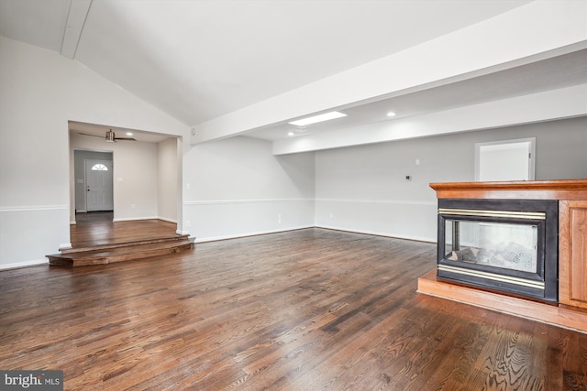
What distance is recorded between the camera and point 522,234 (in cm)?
270

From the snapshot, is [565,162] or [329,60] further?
[565,162]

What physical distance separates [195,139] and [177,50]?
2.30 metres

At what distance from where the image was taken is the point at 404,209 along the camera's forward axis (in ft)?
21.1

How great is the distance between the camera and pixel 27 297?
2969mm

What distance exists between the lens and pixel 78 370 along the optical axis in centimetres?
177

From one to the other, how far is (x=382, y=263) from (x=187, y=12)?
4.09 meters

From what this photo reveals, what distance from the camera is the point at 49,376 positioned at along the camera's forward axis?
67.9 inches

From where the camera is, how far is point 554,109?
3.67 metres

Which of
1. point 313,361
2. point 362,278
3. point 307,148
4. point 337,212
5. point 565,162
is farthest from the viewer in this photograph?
point 337,212

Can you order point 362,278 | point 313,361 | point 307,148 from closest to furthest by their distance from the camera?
point 313,361
point 362,278
point 307,148

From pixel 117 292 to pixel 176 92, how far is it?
307 cm

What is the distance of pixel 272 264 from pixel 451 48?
3.42m

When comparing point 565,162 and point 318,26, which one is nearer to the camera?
point 318,26

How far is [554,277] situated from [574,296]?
0.60ft

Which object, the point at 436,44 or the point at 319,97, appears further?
the point at 319,97

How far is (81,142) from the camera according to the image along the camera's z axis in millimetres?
7582

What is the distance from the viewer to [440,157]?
5863 mm

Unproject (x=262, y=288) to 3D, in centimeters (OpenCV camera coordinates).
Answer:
(-35, 108, 325)

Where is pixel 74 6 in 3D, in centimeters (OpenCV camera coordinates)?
(-249, -215, 322)

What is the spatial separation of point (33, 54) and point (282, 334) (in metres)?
5.28

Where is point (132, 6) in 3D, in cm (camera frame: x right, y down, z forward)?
(-170, -200, 299)

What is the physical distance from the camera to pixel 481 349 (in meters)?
2.02
